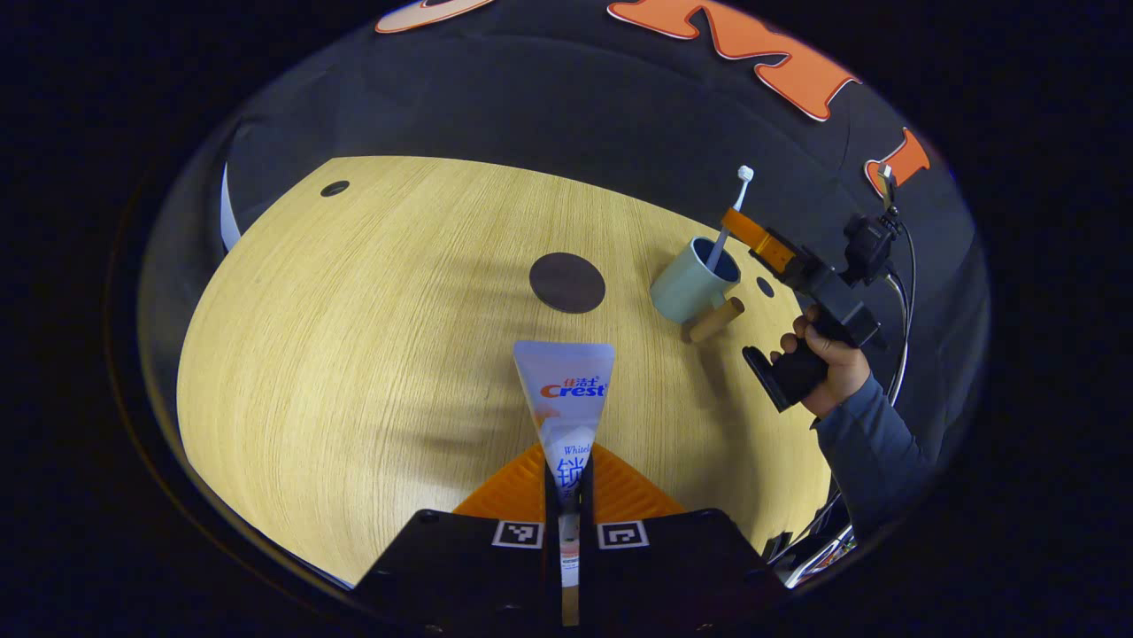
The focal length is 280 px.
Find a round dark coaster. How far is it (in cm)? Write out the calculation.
Pixel: (567, 283)
Opposite edges: (529, 283), (605, 283)
Apparent span = 605 - 529 = 76 px
Actual span ≈ 9.8 cm
Distance = focal length × actual span / apparent span = 280 × 9.8 / 76 = 36.1 cm
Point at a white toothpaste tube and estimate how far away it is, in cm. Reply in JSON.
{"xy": [566, 390], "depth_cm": 10.7}
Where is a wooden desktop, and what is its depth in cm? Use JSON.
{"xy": [372, 337], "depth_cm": 23.8}
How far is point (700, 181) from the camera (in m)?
0.449
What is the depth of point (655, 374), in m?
0.312
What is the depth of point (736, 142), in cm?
34.9
